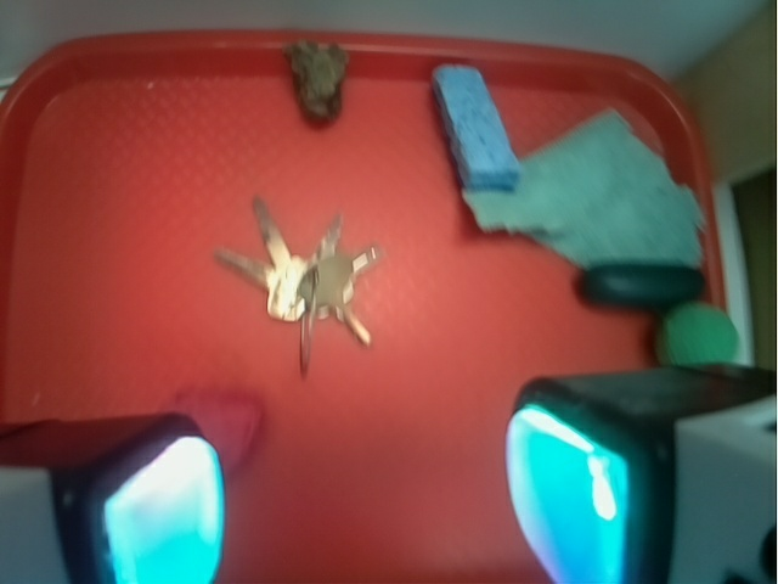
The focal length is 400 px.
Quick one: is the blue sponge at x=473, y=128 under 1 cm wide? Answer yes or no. No
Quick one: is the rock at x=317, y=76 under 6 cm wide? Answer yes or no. Yes
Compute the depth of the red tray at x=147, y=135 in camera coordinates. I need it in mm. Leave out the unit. 211
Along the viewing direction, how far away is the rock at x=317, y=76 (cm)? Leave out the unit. 20.5
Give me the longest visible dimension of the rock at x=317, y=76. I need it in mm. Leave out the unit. 40
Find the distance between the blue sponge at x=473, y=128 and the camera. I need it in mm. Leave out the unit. 204
